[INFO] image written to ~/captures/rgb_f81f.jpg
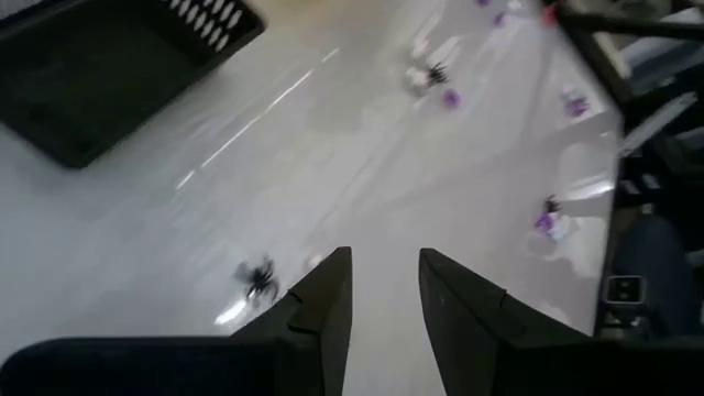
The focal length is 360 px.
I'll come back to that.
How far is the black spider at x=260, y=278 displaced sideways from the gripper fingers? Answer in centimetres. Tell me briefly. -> Probably 7.7 cm left.
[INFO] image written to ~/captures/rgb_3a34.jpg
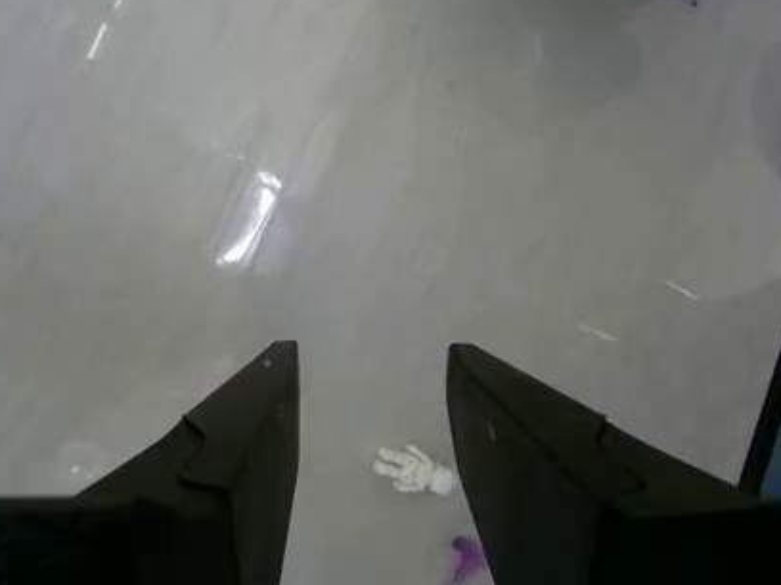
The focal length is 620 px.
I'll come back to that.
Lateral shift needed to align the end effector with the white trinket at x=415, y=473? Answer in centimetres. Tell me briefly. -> 3.1 cm right or so.
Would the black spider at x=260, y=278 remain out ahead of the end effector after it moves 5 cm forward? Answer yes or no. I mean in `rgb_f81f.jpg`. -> yes
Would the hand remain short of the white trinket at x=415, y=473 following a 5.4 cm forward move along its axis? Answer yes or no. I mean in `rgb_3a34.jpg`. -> yes
